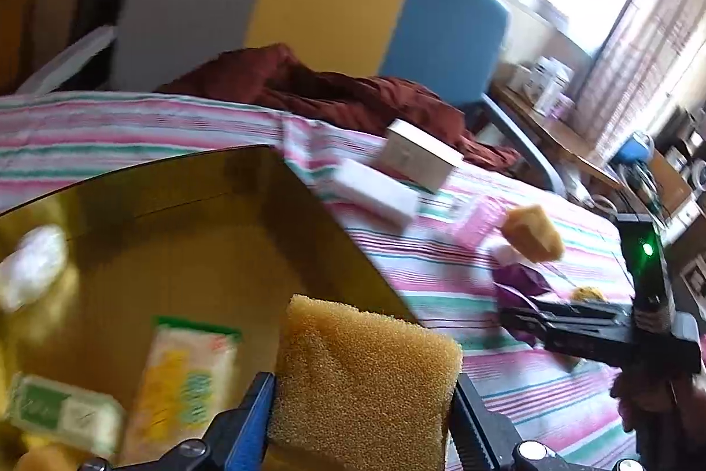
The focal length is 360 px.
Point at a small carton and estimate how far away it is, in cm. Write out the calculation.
Position in the image: (412, 153)
Endpoints: (386, 142), (450, 171)
Size in the image = sqrt((450 - 386)**2 + (171 - 142)**2) = 70 px
Actual size ~ 9.1 cm
Depth = focal length * actual size / size in the image = 360 * 9.1 / 70 = 46.8 cm
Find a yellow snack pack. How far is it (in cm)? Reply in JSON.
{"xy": [190, 359], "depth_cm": 19.1}
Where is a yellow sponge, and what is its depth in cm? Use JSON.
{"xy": [363, 385], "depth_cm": 11.2}
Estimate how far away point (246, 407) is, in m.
0.097
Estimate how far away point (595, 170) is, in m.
1.038
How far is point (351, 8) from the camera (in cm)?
74.2
